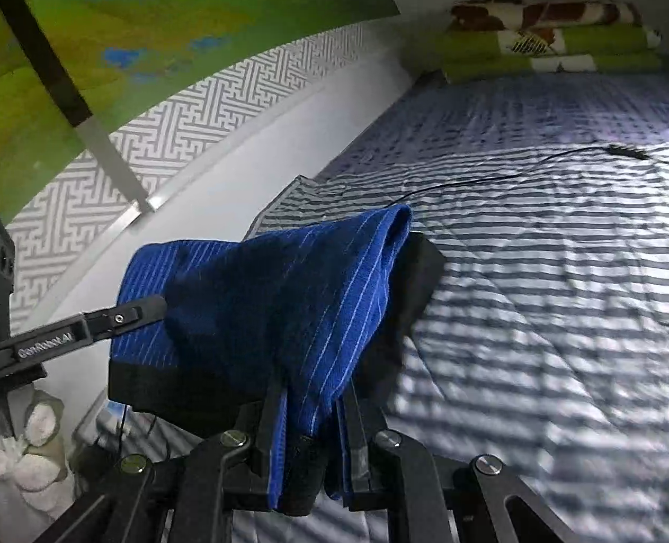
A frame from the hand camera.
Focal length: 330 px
**Question:** If I'm looking through this camera, how far away is the spot at pixel [257, 433]? [mm] Number only.
**Answer:** 78

**Question:** Looking at this photo, is the spot at pixel [344, 352] or the spot at pixel [141, 177] farther from where the picture was taken?
**Answer:** spot at pixel [141, 177]

**Question:** Tell which is farther away: the spot at pixel [452, 301] or the spot at pixel [208, 203].
**Answer:** spot at pixel [208, 203]

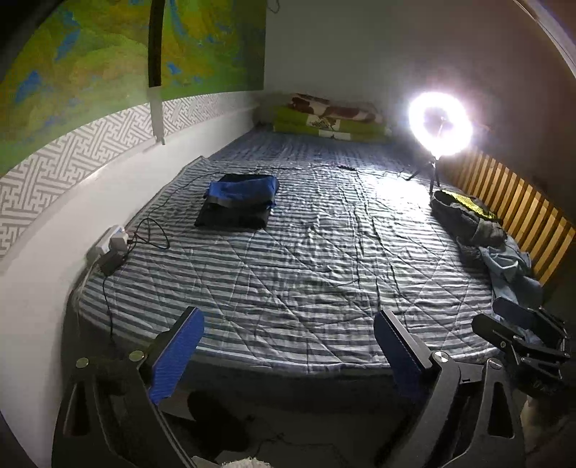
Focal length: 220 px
**Question:** If I'm looking through this camera, how far away is the spot at pixel [248, 356]? [mm] Number only.
**Answer:** 315

**Question:** Looking at this photo, is the spot at pixel [324, 112] or the spot at pixel [323, 379] farther from where the picture was taken?
**Answer:** spot at pixel [324, 112]

**Question:** Tell which is farther away: the spot at pixel [346, 162] or the spot at pixel [270, 127].
**Answer:** spot at pixel [270, 127]

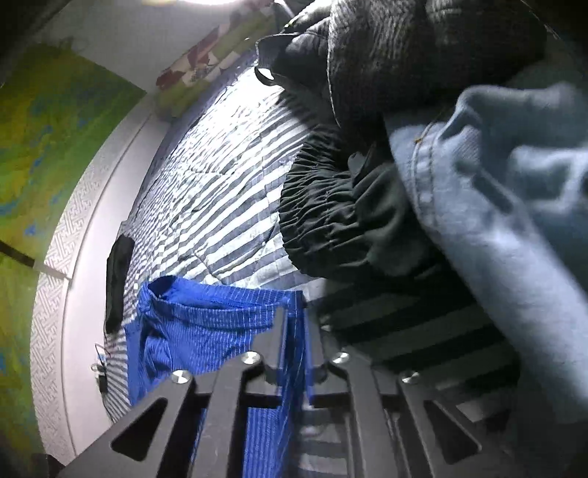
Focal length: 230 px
**Question:** If I'm looking through this camera, how far away is the spot at pixel [266, 347]? [mm] Number only.
**Answer:** 87

**Question:** Looking at this photo, is the spot at pixel [436, 373] or the spot at pixel [101, 228] farther from where the picture was taken?
**Answer:** spot at pixel [101, 228]

**Question:** Tell which is farther away: the spot at pixel [192, 143] or the spot at pixel [332, 136].
**Answer:** spot at pixel [192, 143]

